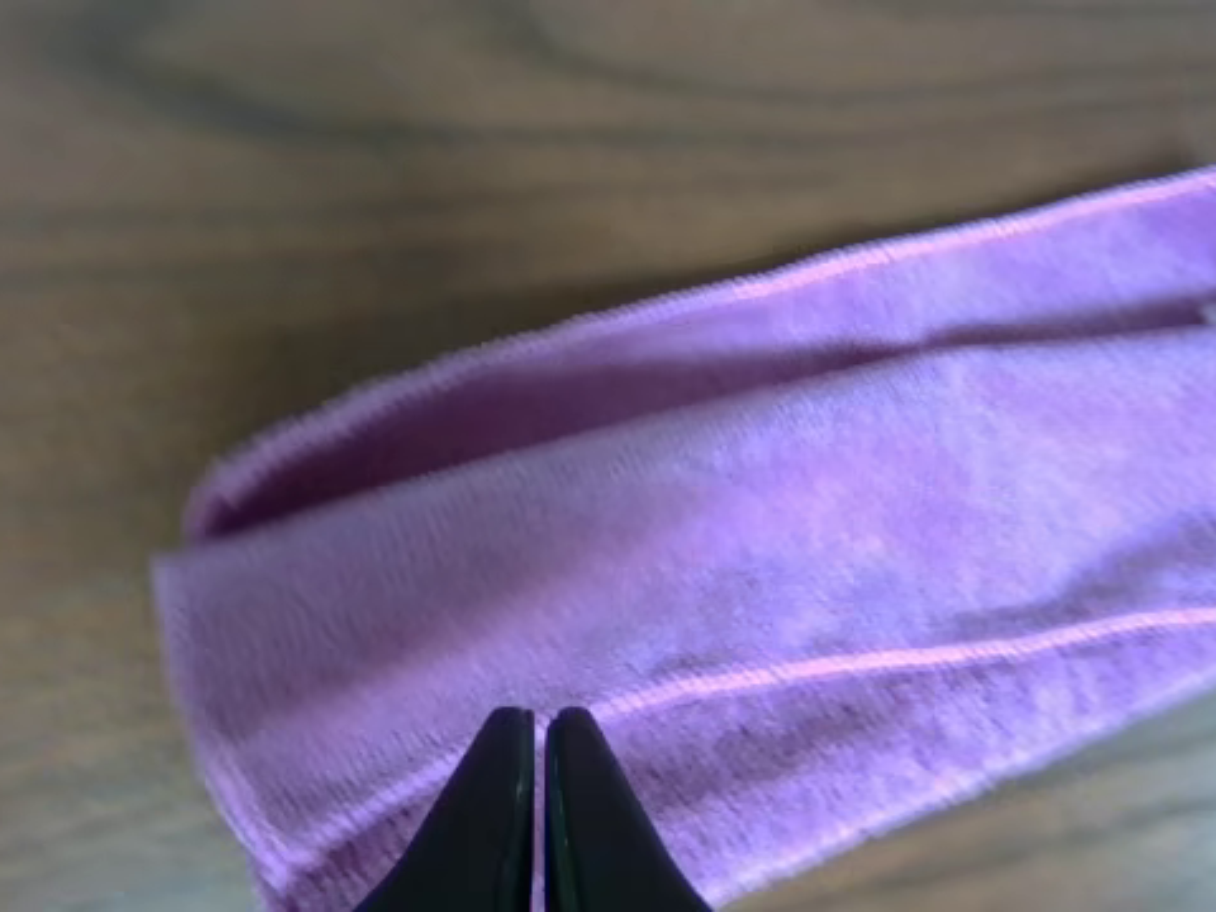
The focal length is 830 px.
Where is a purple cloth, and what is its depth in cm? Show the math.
Pixel: (870, 510)
Endpoints: (717, 283), (861, 840)
Apparent size = √((861 - 717)² + (840 - 283)²) = 575 px
True size ≈ 12.2 cm
Distance from the camera = focal length · true size / apparent size = 830 · 12.2 / 575 = 17.6 cm
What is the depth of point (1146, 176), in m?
0.235
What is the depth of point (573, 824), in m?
0.066
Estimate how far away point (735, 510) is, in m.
0.172
